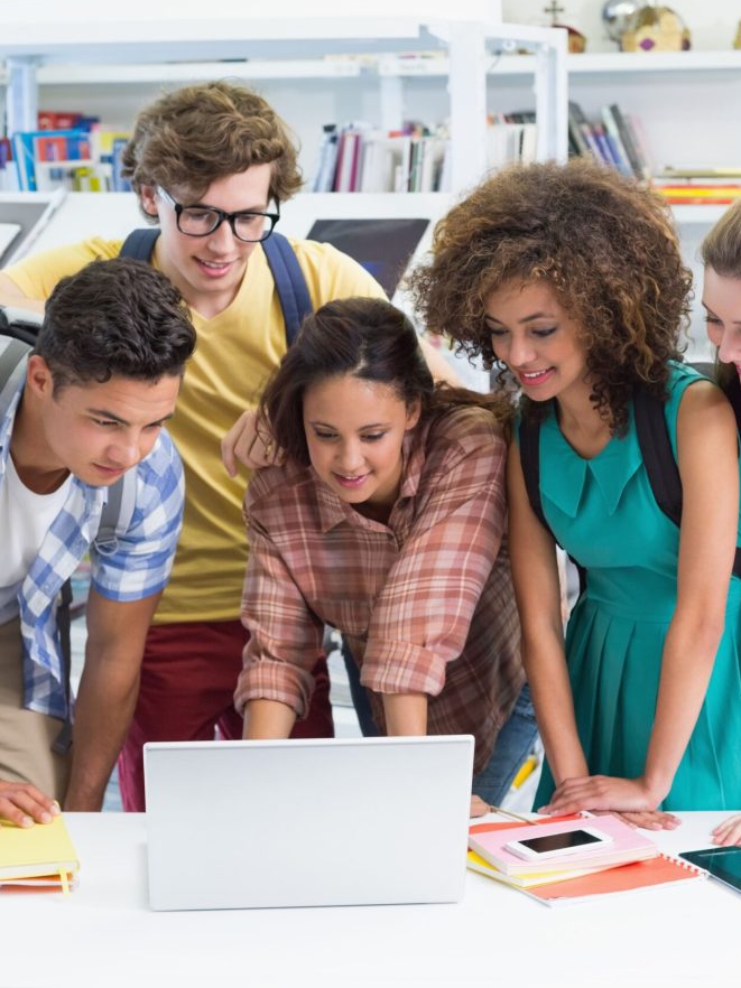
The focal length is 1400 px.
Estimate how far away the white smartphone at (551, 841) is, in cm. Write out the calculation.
Edge pixels: (509, 852), (606, 837)
True size across the view ≈ 10.9 cm
Size in the image = √((606 - 509)² + (852 - 837)²) = 98 px
Depth = focal length × true size / size in the image = 1400 × 10.9 / 98 = 155.7 cm
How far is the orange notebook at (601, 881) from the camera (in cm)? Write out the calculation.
Edge pixels: (530, 895), (689, 864)
True size across the view ≈ 17.2 cm
Size in the image = √((689 - 530)² + (895 - 864)²) = 162 px
Depth = focal length × true size / size in the image = 1400 × 17.2 / 162 = 148.6 cm
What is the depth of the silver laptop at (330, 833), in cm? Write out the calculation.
Edge pixels: (145, 829), (469, 819)
True size across the view ≈ 32.6 cm
Size in the image = √((469 - 145)² + (829 - 819)²) = 324 px
Depth = focal length × true size / size in the image = 1400 × 32.6 / 324 = 140.9 cm
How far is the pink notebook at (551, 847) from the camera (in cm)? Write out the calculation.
Edge pixels: (478, 855), (645, 836)
True size across the view ≈ 18.3 cm
Size in the image = √((645 - 478)² + (855 - 836)²) = 168 px
Depth = focal length × true size / size in the image = 1400 × 18.3 / 168 = 152.5 cm
